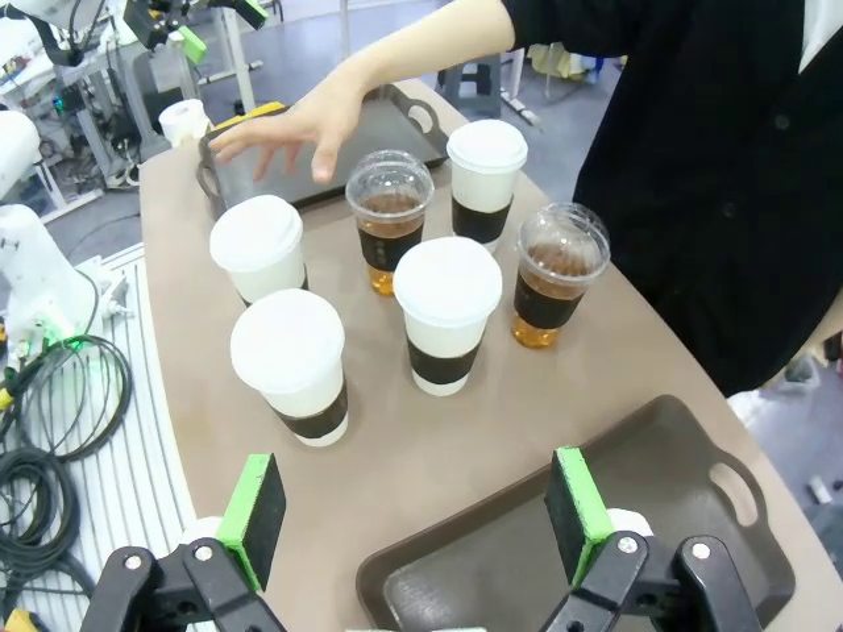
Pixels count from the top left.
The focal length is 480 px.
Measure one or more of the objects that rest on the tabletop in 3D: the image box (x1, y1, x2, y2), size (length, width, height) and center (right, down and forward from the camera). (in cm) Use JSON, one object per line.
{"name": "clear plastic cup", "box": [512, 203, 610, 349], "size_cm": [8.1, 7.0, 17.3], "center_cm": [13.1, -2.5, 47.9]}

